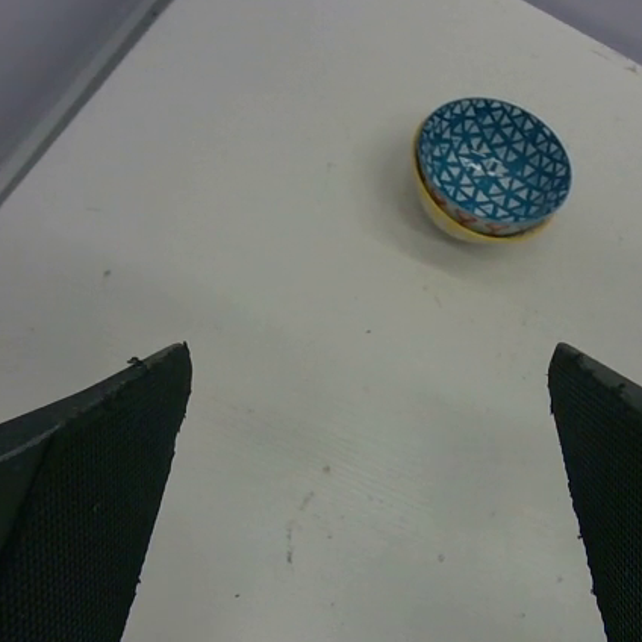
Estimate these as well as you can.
Q1. What is the forward (approach-axis) distance from the jaw tips to the blue lattice bowl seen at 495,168? Answer in inches.
A1. around 12 inches

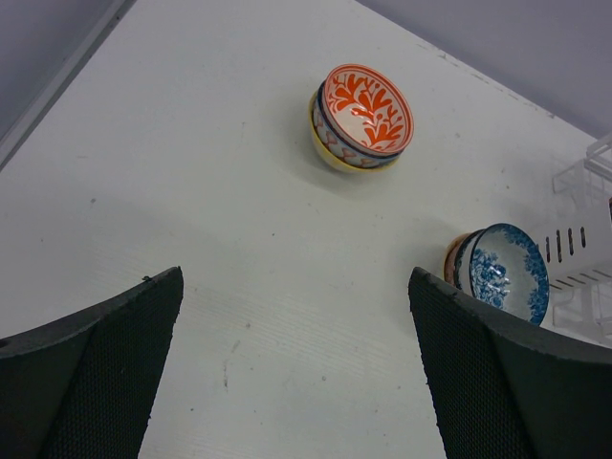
Q2. What is the forward (approach-axis) distance from the jaw tips to the blue-flowered bowl seen at 509,276? Answer in inches.
A2. around 7 inches

